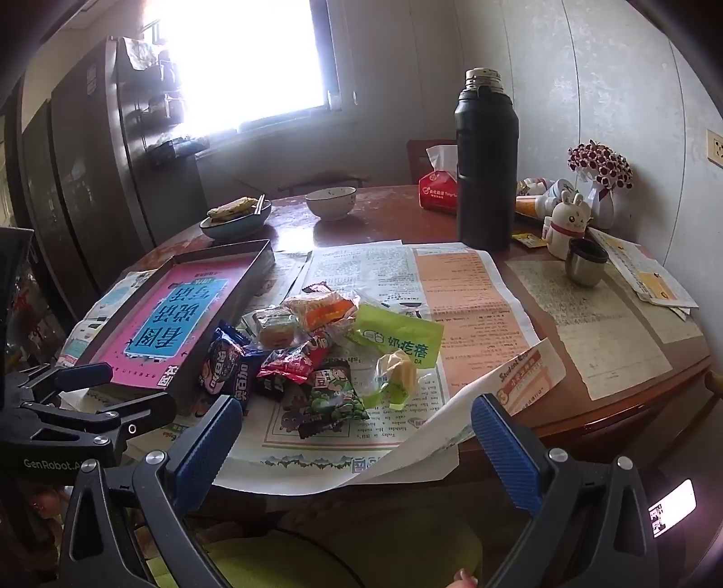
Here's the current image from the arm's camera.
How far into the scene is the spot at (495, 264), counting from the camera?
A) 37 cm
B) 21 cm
A)
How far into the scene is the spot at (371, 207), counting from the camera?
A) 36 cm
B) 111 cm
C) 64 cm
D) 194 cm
C)
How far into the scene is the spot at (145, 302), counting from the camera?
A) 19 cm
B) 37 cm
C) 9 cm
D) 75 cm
B)
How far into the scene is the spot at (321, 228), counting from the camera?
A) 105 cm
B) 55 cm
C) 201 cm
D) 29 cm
B)
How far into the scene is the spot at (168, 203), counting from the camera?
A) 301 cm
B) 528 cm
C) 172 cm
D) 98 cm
D)
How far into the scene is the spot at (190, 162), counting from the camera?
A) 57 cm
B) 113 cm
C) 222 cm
B)
